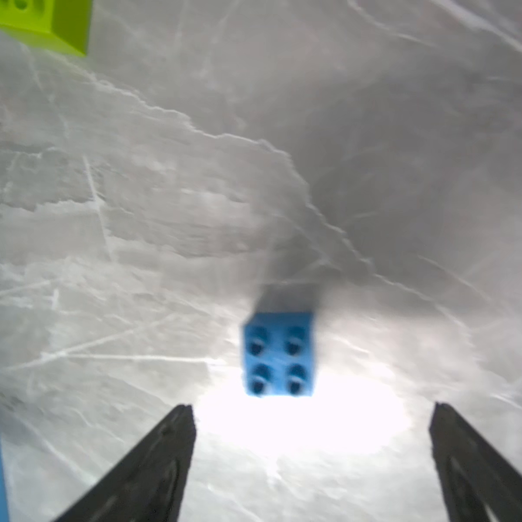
Q1. If a strip of tape covers one side edge of the picture far enough to hide the lime brick at [49, 24] but not the blue brick at [278, 346], which edge is it on: left or right?
a) right b) left
A1. b

Q2. If a caption for this image read 'the lime brick at [49, 24] is on the left, the blue brick at [278, 346] is on the right', would the caption contain an error?
a) yes b) no
A2. b

Q3. Treating the picture as a map oriented with south at the top, which is further south: the blue brick at [278, 346] or the lime brick at [49, 24]?
a) the blue brick b) the lime brick
A3. b

